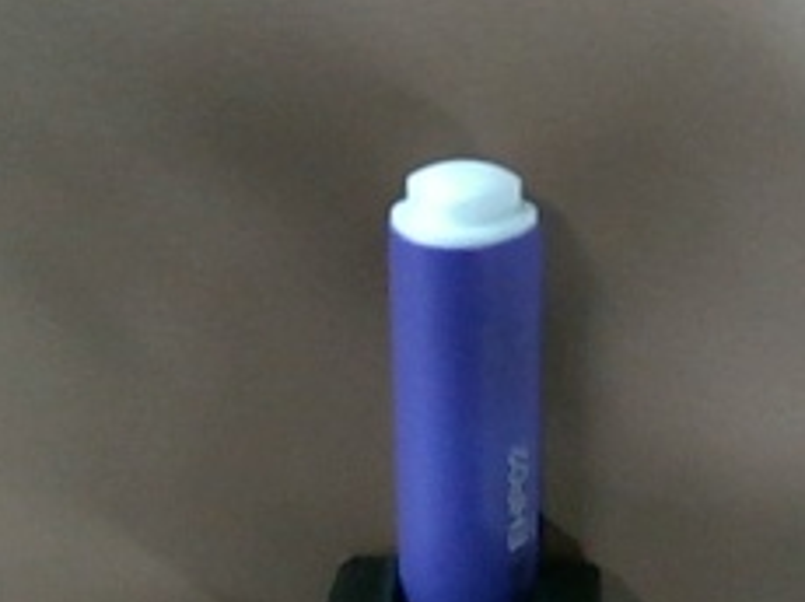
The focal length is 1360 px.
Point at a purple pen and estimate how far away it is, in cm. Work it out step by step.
Location: (463, 225)
Edge pixels: (400, 560), (537, 560)
Size in pixels = 537 - 400 = 137 px
Real size ≈ 1.4 cm
Depth = focal length · real size / size in pixels = 1360 · 1.4 / 137 = 13.9 cm
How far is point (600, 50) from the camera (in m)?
0.138
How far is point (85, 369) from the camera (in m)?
0.149
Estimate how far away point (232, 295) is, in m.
0.146
